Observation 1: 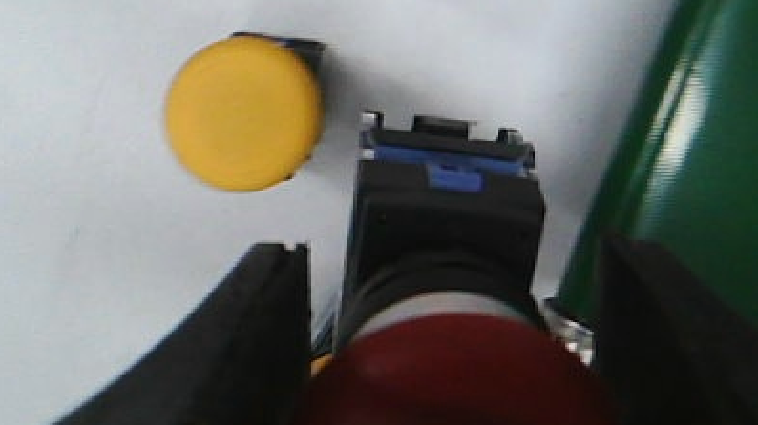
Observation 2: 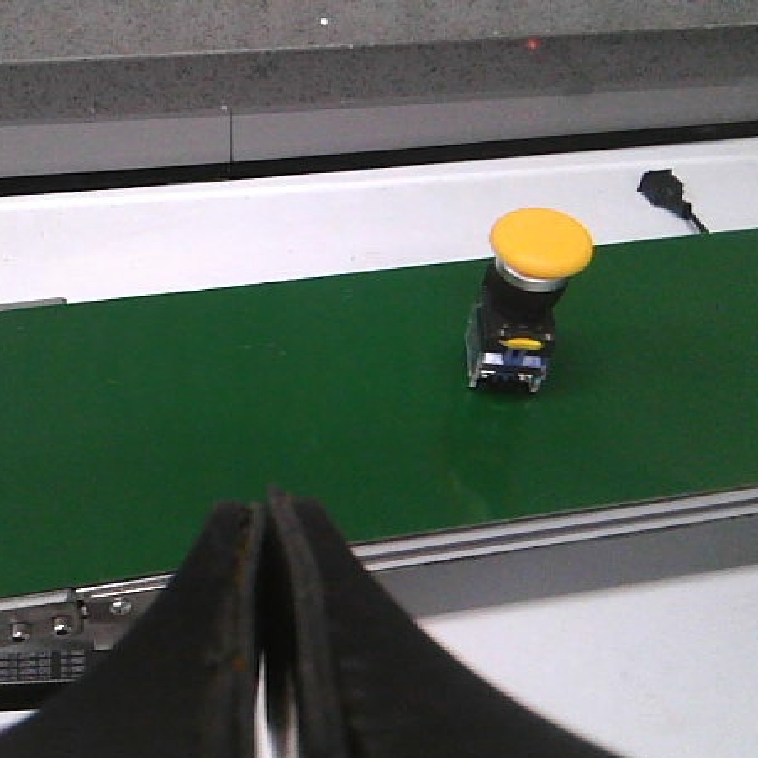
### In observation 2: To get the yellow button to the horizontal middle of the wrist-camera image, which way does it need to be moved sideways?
left

